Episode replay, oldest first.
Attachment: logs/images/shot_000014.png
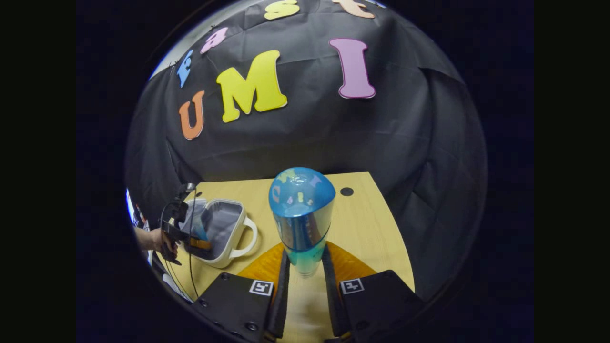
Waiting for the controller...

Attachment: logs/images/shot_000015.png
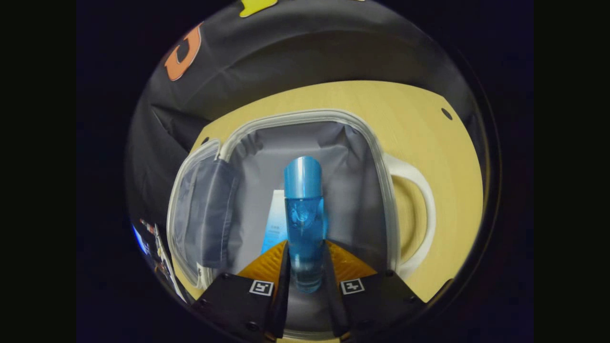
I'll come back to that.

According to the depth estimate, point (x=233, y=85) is 0.435 m from the camera.
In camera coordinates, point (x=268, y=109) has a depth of 0.421 m.
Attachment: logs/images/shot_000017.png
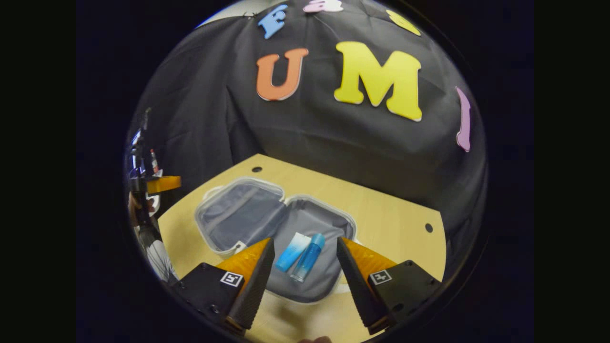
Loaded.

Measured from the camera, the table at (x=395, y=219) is 0.456 m away.
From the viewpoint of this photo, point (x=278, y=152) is 0.637 m away.
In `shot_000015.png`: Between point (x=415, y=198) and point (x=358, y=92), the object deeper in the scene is point (x=358, y=92).
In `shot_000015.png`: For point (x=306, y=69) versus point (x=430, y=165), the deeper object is point (x=306, y=69).
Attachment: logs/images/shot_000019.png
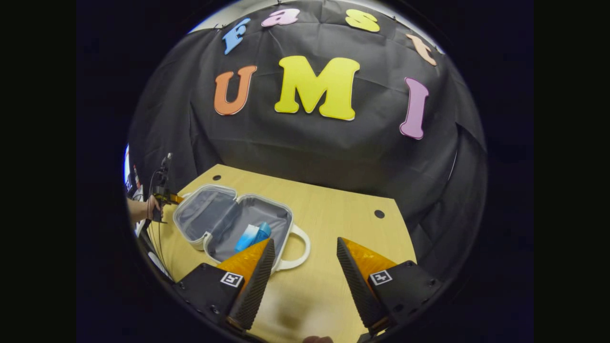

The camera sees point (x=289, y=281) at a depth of 0.303 m.
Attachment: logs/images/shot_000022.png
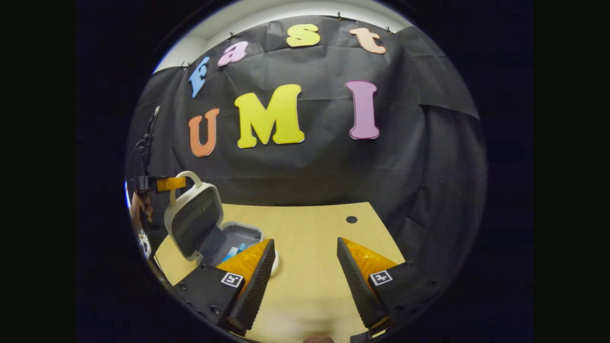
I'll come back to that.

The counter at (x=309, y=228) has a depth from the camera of 0.607 m.
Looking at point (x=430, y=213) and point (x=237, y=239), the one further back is point (x=430, y=213).
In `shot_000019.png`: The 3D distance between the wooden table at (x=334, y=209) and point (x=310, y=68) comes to 0.715 m.
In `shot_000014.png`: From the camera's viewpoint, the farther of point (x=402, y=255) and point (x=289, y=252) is point (x=402, y=255).
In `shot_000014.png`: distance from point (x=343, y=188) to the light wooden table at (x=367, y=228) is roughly 0.237 m
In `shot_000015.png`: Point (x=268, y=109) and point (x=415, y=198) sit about 0.465 m from each other.
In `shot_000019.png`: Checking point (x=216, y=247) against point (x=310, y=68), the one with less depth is point (x=216, y=247).
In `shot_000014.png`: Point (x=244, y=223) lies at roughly 0.460 m from the camera.
